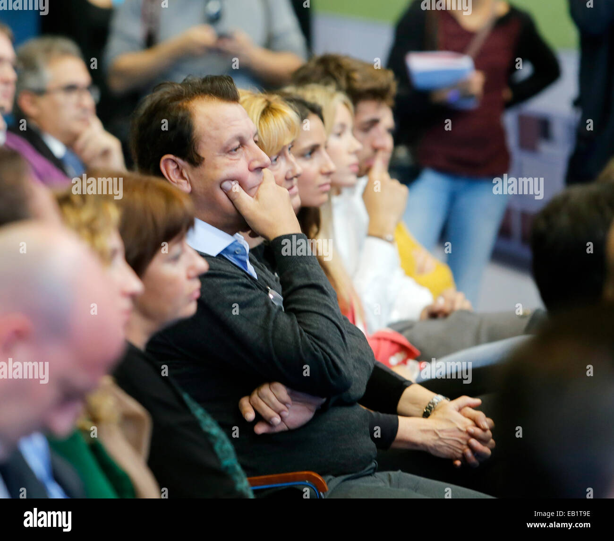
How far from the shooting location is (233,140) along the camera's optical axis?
137 inches

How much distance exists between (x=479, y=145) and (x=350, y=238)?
219cm

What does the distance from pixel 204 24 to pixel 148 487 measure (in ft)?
14.2

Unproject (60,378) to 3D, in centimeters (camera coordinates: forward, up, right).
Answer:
(174, -12, -26)

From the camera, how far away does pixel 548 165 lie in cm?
938

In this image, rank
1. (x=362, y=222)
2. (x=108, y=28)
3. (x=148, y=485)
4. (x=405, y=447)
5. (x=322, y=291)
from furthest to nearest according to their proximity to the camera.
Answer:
(x=108, y=28), (x=362, y=222), (x=405, y=447), (x=322, y=291), (x=148, y=485)

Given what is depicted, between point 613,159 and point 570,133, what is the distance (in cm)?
390

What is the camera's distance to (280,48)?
6957 mm

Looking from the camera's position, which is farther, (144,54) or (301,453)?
(144,54)

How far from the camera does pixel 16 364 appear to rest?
1668mm

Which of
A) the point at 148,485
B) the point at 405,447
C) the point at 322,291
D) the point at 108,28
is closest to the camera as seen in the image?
the point at 148,485

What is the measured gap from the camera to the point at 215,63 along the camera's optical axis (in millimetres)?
6504

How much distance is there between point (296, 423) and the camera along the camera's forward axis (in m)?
3.26

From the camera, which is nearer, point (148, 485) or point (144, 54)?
point (148, 485)

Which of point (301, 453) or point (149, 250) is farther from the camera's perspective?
point (301, 453)

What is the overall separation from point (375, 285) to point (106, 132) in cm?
208

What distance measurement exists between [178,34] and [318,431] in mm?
3472

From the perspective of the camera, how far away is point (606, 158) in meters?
7.53

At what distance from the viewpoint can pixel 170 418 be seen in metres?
2.64

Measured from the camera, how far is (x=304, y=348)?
3.08m

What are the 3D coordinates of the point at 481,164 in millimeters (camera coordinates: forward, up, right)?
(7395, 482, 790)

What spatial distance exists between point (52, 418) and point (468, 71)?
18.3 feet

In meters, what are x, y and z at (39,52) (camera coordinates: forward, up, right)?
(6.23, 0.83, -1.02)
